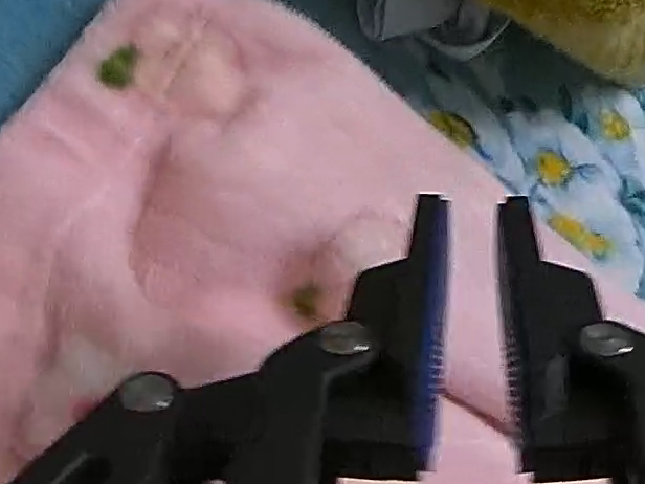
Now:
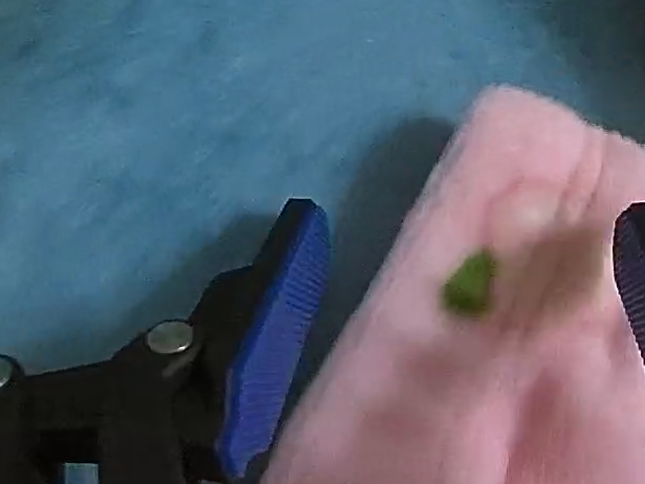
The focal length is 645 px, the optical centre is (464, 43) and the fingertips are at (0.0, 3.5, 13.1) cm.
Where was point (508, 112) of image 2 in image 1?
out of view
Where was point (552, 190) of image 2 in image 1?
[181, 12]
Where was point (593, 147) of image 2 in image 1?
out of view
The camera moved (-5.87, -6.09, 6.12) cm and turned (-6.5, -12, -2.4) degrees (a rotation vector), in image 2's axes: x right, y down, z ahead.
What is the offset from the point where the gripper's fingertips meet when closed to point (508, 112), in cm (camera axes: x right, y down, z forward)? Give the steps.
Match in image 1: out of view, so can't triangulate
Depth by eye: about 13.8 cm
Right of the camera = (x - centre x) * depth / focal length = (508 - 464) * 13.8 / 645 = 0.9 cm
Down from the camera = (y - centre y) * depth / focal length = (112 - 43) * 13.8 / 645 = 1.5 cm
From the fingertips = (right, down, depth) - fingertips = (0.9, 1.5, 13.8) - (0.0, 3.5, 13.1) = (0.9, -2.0, 0.7) cm
Between the fingers? maybe
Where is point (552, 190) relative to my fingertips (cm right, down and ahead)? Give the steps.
Match in image 1: (181, 12)
Lens distortion: large, but it has little effect on this depth
With the camera's turn undone = (181, 12) rotated by (6.5, 12, 2.4) degrees = (331, -66)
Parallax in y = -66 - 190 = -256 px
Pixels from centre = -66 - 43 = -109 px
Depth = (focal length * move down - pixels from centre * move ahead) / parallax = (645 * (-6.09) - (-109) * 6.12) / (-256) = (-3928.05 - (-667.08)) / (-256) = -3260.97 / (-256) = 12.7 cm
Right of the camera = (x - centre x) * depth / focal length = (552 - 464) * 12.7 / 645 = 1.7 cm
Down from the camera = (y - centre y) * depth / focal length = (190 - 43) * 12.7 / 645 = 2.9 cm
From the fingertips = (right, down, depth) - fingertips = (1.7, 2.9, 12.7) - (0.0, 3.5, 13.1) = (1.7, -0.6, -0.4) cm
Between the fingers? yes
